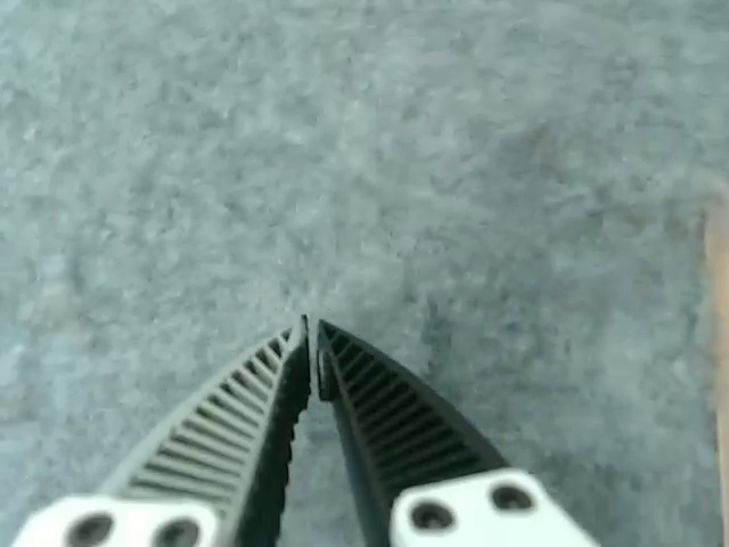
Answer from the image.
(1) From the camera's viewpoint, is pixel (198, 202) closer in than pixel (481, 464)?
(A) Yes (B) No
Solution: (B)
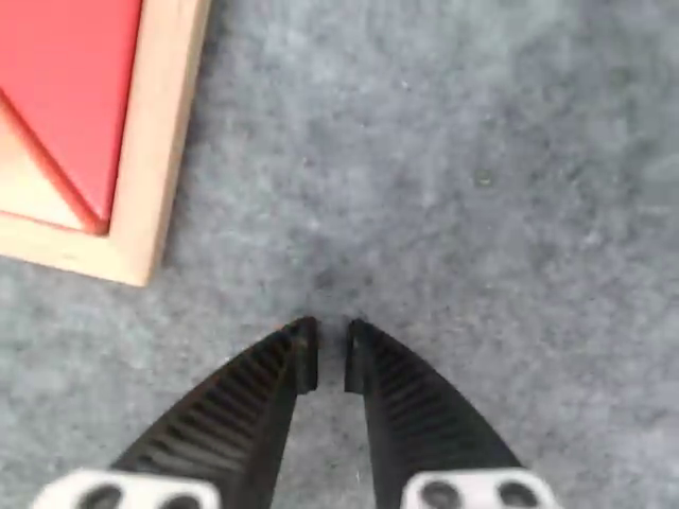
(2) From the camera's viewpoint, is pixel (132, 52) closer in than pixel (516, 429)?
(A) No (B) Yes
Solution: (B)
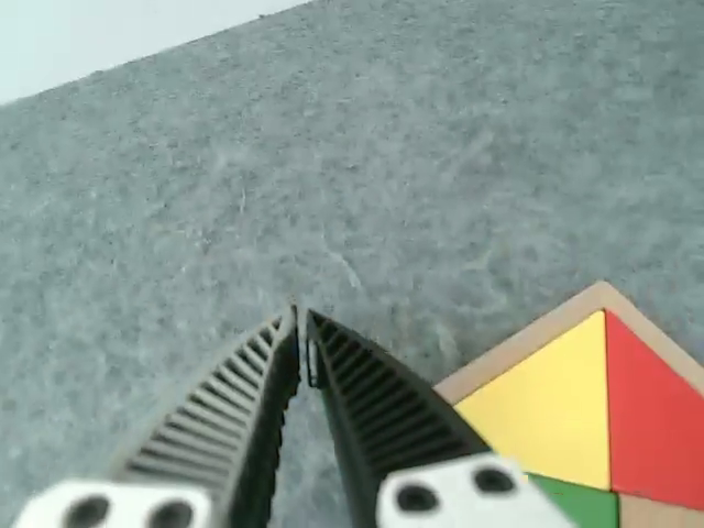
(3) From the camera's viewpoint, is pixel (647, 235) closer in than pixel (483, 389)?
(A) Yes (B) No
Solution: (B)
